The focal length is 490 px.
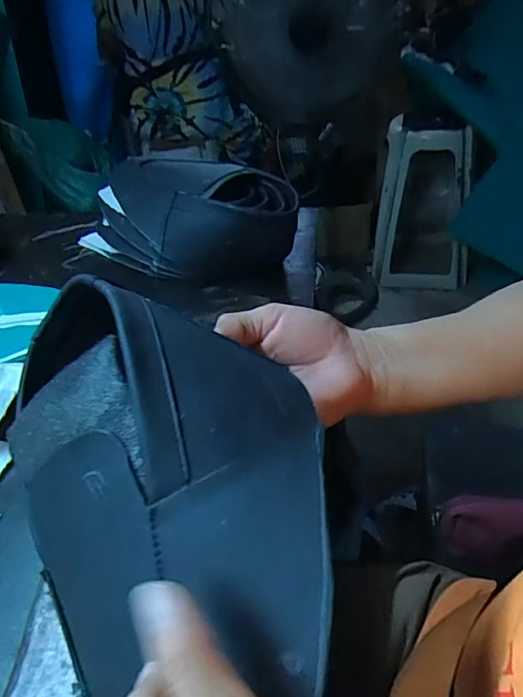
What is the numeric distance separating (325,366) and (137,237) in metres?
0.411

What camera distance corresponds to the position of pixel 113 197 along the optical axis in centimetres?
66.5

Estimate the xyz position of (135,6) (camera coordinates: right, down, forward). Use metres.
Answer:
(-0.426, -1.156, 1.663)

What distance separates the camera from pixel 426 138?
148.4 cm

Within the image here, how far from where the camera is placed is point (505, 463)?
60.4 cm

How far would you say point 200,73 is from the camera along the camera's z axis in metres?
1.608

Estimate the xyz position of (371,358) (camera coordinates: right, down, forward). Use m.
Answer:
(0.069, 0.006, 0.310)

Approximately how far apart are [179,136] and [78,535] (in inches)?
67.09

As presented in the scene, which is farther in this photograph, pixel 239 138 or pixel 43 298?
pixel 239 138

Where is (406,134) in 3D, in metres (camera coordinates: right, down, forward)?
(0.435, -0.640, 1.473)

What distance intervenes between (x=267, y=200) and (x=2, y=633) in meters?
0.491

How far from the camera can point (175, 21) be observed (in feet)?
5.461

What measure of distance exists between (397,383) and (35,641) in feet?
0.881

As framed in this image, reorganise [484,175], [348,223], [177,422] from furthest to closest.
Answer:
[348,223]
[484,175]
[177,422]

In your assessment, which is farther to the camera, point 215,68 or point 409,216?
point 409,216

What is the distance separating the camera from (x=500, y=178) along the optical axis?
60.84 inches

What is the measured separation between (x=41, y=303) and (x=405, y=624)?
518mm

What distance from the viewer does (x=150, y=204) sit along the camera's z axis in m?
0.614

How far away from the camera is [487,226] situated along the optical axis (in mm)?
1630

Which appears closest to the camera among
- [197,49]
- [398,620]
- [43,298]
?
[398,620]

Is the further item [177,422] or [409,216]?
[409,216]

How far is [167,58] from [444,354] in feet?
5.750

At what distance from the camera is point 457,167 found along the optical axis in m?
1.520
